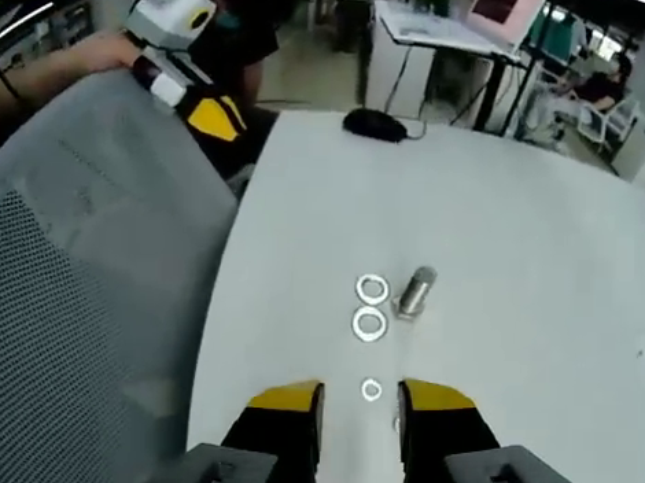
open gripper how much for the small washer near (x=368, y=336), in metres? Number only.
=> 0.035
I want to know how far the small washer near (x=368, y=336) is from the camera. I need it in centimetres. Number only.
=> 26.8
